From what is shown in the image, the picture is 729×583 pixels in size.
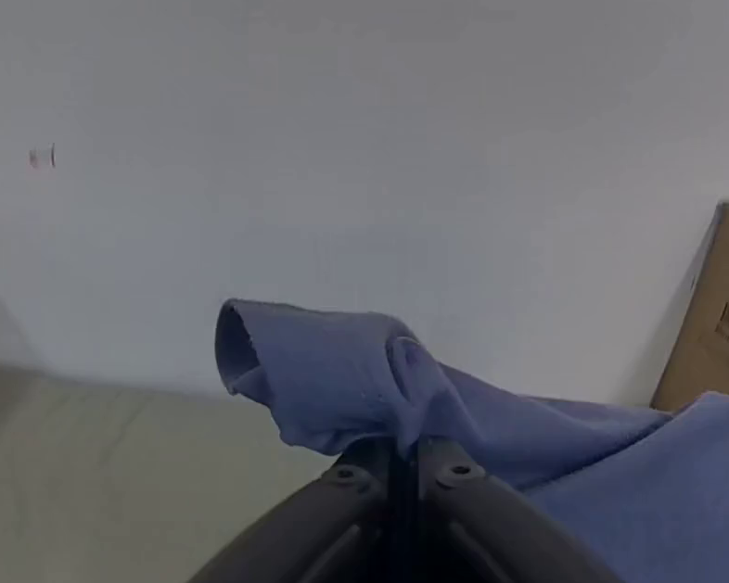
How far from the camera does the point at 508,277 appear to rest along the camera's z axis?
91.5 centimetres

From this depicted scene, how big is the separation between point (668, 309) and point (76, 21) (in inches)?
48.15

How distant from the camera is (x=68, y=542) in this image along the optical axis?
22.01 inches

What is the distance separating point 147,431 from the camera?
0.79m

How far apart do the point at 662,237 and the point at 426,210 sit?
493 mm

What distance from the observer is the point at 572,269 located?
924 millimetres

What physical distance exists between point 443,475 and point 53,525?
2.282ft

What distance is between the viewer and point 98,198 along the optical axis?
30.37 inches

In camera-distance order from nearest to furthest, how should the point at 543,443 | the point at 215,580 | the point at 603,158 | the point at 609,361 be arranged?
the point at 215,580 < the point at 543,443 < the point at 603,158 < the point at 609,361

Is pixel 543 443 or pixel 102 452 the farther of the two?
pixel 102 452

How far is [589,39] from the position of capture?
75.0 centimetres

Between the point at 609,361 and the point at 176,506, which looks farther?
the point at 609,361

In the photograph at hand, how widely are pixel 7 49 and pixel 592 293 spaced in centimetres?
111.4

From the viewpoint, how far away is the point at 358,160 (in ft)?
2.62

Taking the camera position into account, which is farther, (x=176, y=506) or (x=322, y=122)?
(x=322, y=122)

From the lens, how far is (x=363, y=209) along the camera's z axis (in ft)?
2.73

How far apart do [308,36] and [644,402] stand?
105.1cm

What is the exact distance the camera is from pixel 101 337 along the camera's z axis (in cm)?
87.0

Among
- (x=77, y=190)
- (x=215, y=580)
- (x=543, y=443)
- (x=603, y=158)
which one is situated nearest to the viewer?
(x=215, y=580)

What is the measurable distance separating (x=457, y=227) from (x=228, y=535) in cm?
58.6

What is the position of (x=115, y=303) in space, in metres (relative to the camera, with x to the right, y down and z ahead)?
(-0.426, 0.029, 0.847)

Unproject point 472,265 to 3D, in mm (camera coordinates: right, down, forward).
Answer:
(186, -43, 895)

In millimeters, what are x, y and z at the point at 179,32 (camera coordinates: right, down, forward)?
(-279, -372, 684)
